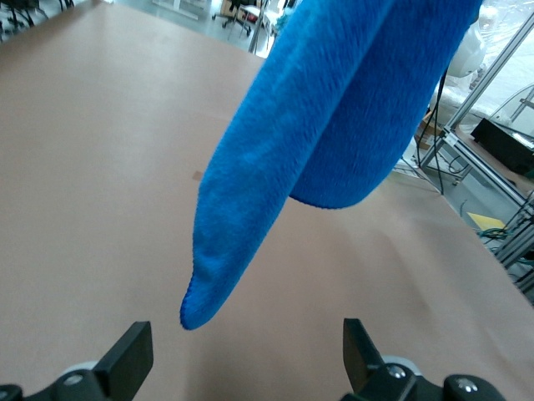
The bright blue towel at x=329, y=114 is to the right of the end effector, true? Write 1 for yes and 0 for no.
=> 1
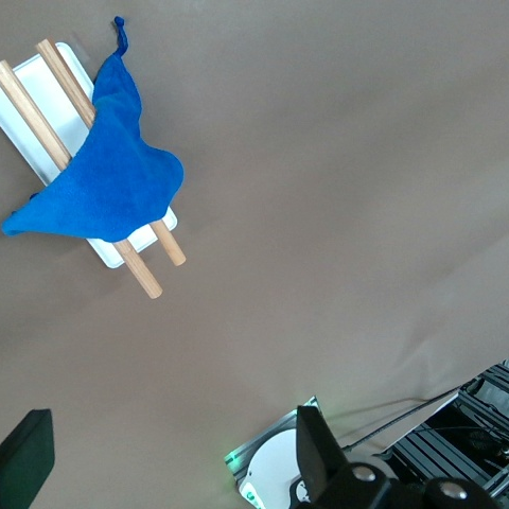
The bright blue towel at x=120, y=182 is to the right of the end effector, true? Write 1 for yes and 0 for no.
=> 0
